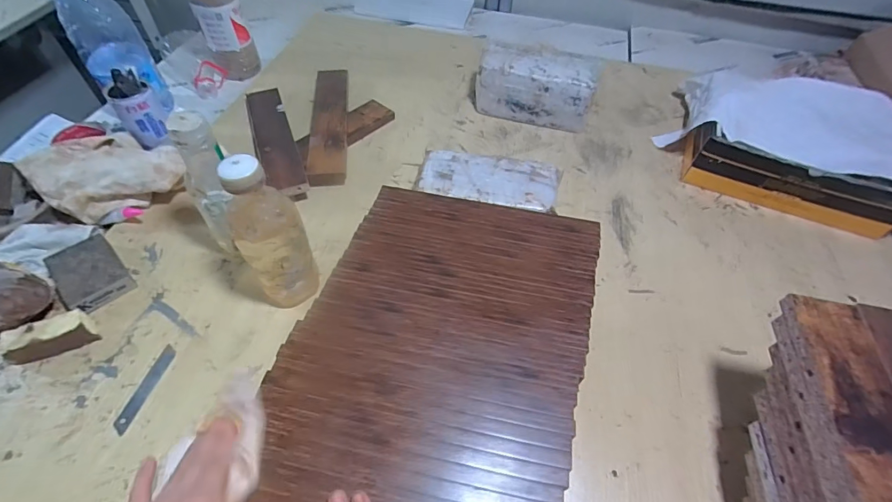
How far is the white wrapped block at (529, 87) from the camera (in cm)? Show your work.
Endpoints: (476, 75), (592, 97)
True size ≈ 22.3 cm
Apparent size = √((592 - 476)² + (97 - 75)²) = 118 px
Focal length ≈ 420 px
Depth = focal length × true size / apparent size = 420 × 22.3 / 118 = 79.4 cm
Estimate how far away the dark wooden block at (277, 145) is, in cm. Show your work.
Endpoints: (256, 91), (294, 201)
True size ≈ 19.6 cm
Apparent size = √((294 - 256)² + (201 - 91)²) = 116 px
Depth = focal length × true size / apparent size = 420 × 19.6 / 116 = 71.0 cm
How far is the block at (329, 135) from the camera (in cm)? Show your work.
Endpoints: (327, 70), (326, 186)
True size ≈ 20.5 cm
Apparent size = √((327 - 326)² + (186 - 70)²) = 116 px
Depth = focal length × true size / apparent size = 420 × 20.5 / 116 = 74.2 cm
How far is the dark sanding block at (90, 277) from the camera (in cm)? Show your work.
Endpoints: (55, 291), (119, 257)
True size ≈ 9.3 cm
Apparent size = √((119 - 55)² + (291 - 257)²) = 72 px
Depth = focal length × true size / apparent size = 420 × 9.3 / 72 = 54.3 cm
